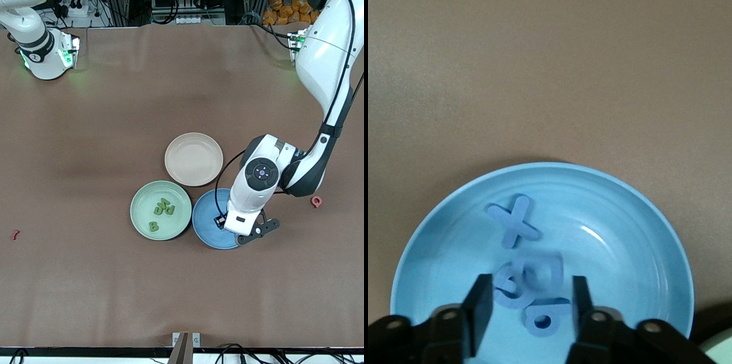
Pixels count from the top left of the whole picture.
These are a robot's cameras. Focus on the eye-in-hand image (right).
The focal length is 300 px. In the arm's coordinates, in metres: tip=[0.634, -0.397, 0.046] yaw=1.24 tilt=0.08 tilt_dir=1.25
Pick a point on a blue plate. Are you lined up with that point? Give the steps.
Blue plate: pixel (632, 245)
Where the gripper would land: (530, 271)
Gap right in the picture ≈ 0.072 m
Gap up in the picture ≈ 0.016 m
Picture right, in the arm's axes = (cos(yaw), sin(yaw)) = (cos(1.24), sin(1.24)) = (0.325, 0.946)
Picture up, in the arm's axes = (-sin(yaw), cos(yaw)) = (-0.946, 0.325)
Move = gap right × picture right + gap up × picture up = 0.072 × (0.325, 0.946) + 0.016 × (-0.946, 0.325) = (0.008, 0.073) m
New position = tip + move = (0.634, -0.397) + (0.008, 0.073) = (0.642, -0.324) m
Distance to move = √(0.008² + 0.073²) = 0.073 m
Lined up (within 0.02 m)? 0.073 ≥ 0.02, so no
